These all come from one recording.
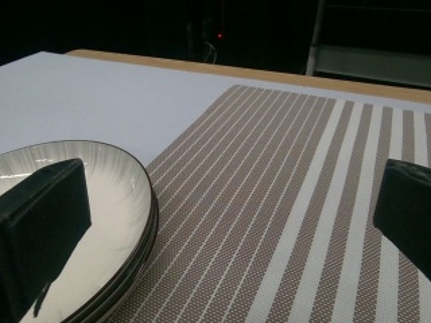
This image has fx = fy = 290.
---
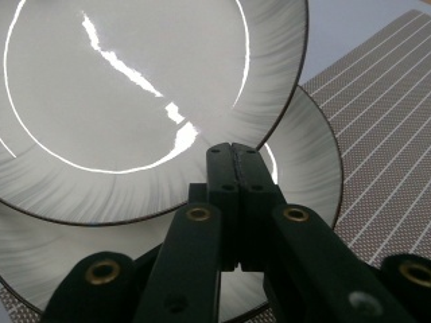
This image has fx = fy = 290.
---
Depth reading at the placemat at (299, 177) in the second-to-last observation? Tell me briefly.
Depth: 27 cm.
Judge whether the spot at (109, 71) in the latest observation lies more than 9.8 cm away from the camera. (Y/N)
Y
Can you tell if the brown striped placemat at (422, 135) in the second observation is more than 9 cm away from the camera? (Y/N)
Y
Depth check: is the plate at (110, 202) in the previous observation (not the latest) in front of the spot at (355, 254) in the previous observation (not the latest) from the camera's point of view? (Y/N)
N
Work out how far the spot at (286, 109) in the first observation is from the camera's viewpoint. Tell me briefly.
38 cm or so.
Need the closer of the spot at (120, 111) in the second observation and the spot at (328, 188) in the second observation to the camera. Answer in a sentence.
The spot at (328, 188) in the second observation is nearer the lens.
